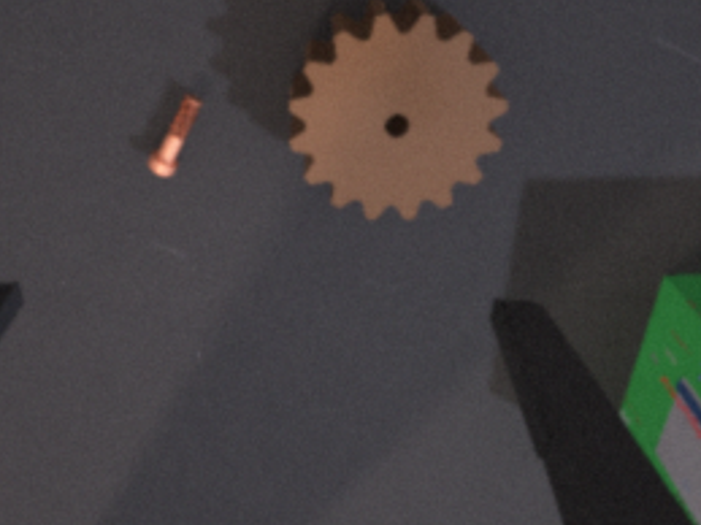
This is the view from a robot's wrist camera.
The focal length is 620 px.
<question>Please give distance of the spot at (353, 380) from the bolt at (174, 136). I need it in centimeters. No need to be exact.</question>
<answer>11cm</answer>
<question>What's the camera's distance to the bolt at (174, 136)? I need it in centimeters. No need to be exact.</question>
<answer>16cm</answer>
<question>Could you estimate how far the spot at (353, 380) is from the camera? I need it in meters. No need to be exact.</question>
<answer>0.22m</answer>
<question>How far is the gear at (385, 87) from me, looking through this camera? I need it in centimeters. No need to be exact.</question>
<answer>14cm</answer>
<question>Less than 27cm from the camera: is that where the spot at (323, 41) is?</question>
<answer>yes</answer>
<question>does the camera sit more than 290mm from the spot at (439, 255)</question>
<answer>no</answer>
